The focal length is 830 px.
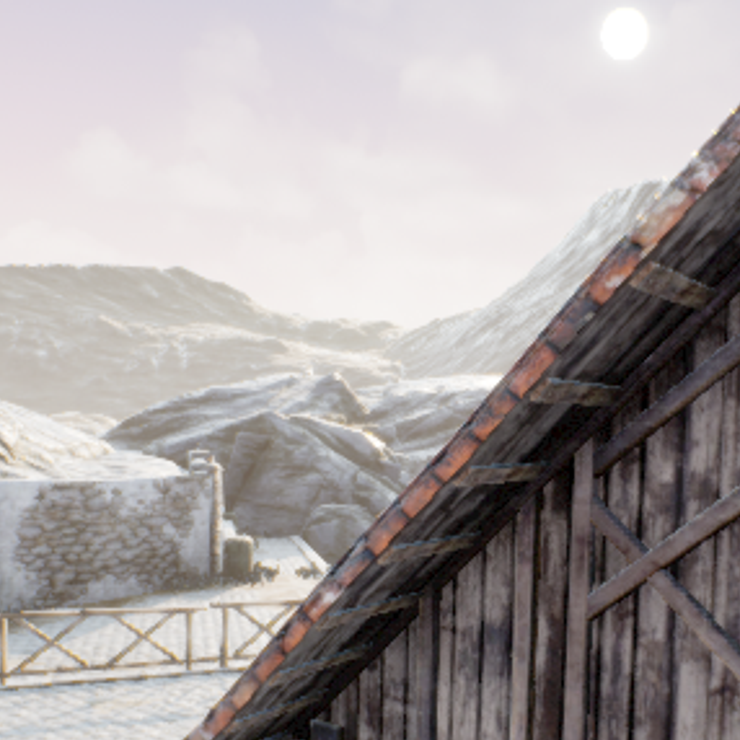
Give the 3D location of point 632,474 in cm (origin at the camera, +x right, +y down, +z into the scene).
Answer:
(104, 41, 312)

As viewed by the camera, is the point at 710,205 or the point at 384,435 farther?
the point at 384,435

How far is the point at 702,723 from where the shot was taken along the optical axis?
285 cm

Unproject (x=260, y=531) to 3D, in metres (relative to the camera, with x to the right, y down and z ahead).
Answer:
(-3.99, 6.27, 32.27)

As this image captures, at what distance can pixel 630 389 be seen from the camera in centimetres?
312

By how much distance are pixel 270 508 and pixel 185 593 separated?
10.8m

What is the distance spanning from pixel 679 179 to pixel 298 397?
1513 inches

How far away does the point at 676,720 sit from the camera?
9.57 ft

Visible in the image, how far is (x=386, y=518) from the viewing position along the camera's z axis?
123 inches

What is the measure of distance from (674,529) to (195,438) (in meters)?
35.1

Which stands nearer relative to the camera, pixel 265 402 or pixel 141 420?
pixel 265 402

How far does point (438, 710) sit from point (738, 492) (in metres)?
1.78

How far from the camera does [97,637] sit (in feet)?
58.4

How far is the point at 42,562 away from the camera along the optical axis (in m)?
20.2

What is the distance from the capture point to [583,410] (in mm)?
3133

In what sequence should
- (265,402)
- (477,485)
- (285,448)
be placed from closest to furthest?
(477,485)
(285,448)
(265,402)

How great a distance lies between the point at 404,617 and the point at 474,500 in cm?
90

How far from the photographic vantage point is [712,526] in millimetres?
2848

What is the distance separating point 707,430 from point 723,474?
18 cm

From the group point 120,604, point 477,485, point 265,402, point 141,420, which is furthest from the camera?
point 141,420

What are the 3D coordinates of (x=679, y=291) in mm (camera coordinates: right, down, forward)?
(1049, -266, 2707)

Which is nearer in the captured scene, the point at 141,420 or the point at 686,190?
the point at 686,190

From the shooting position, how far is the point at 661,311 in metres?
2.82
